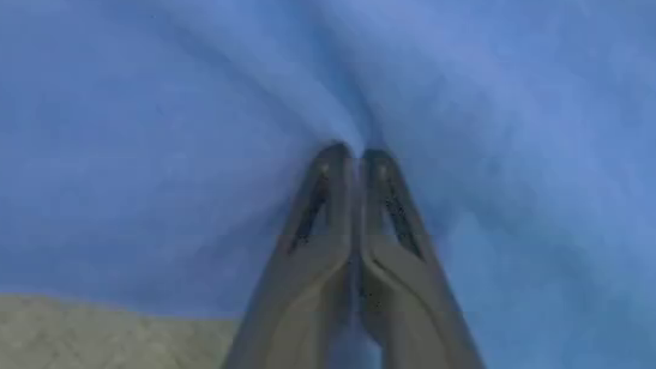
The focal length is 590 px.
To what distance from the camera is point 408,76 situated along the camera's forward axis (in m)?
0.09

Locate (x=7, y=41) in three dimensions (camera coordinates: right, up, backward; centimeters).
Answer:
(-5.2, 2.3, -9.3)

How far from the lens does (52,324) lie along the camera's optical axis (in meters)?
0.10

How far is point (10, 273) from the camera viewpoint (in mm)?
96

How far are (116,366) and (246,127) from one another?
1.73 inches

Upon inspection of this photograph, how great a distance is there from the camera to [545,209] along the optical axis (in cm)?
9.4

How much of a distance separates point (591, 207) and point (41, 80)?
9.0 centimetres

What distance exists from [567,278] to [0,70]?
0.10 meters

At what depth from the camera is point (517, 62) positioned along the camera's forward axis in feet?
0.32

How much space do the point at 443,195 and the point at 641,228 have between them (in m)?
0.03

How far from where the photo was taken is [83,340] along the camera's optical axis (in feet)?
0.33

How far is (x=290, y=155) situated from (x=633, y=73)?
0.201 ft

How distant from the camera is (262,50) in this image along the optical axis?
0.311 ft

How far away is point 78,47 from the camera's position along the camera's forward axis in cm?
9.5

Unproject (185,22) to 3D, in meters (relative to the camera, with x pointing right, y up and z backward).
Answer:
(-0.023, 0.026, -0.094)

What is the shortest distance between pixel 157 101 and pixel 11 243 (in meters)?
0.03

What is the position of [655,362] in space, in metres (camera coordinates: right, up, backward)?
(0.054, -0.029, -0.101)

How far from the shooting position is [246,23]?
0.09 meters
